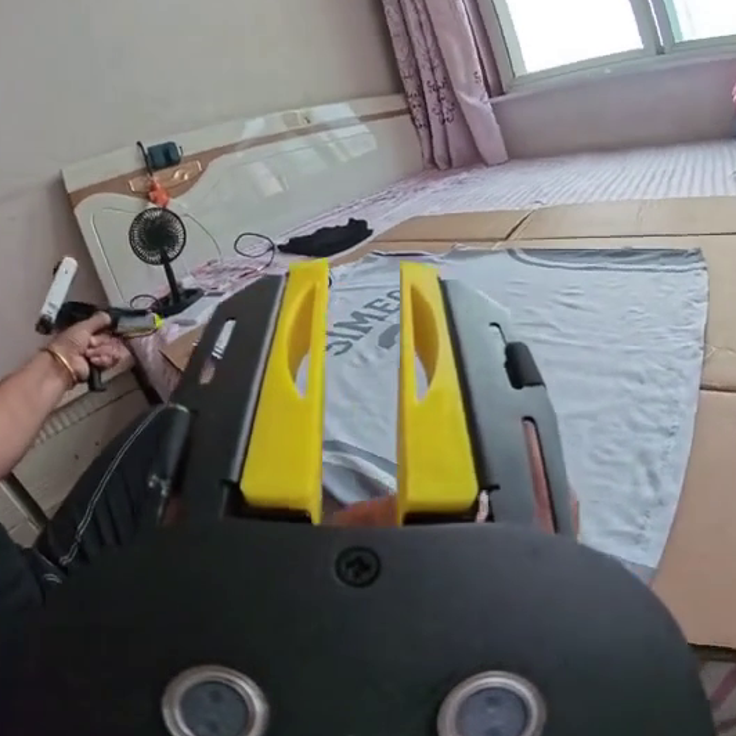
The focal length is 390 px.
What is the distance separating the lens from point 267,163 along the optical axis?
181.5 centimetres

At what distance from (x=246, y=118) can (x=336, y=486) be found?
2.009 metres

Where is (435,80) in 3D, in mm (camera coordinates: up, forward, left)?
(1937, 2167, -498)

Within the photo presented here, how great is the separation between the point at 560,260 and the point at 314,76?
207.5 centimetres

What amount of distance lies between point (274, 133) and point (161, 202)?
2.539 feet

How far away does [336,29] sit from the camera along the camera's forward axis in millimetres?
1921

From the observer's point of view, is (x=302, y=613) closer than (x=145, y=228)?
Yes

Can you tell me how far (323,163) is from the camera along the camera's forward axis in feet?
6.658

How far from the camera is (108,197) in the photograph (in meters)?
1.374

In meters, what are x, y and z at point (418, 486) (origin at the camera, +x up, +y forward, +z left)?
(-0.021, 0.069, -0.009)

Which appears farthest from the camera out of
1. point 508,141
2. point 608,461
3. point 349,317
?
point 508,141

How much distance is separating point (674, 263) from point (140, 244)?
1572 mm

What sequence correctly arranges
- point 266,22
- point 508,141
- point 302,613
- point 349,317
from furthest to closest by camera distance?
point 508,141
point 266,22
point 349,317
point 302,613

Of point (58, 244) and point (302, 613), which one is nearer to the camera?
point (302, 613)

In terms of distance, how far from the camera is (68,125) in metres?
1.226

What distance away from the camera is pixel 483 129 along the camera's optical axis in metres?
2.201

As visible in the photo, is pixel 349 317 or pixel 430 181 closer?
pixel 349 317

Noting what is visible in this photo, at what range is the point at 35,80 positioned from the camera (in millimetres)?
1042

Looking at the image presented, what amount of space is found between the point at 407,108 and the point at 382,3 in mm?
926

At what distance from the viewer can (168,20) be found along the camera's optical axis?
130.1 centimetres

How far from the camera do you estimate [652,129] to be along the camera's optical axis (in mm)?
1627

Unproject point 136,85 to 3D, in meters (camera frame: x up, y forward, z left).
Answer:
(1.313, 1.342, 1.158)

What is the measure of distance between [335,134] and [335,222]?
0.704 metres
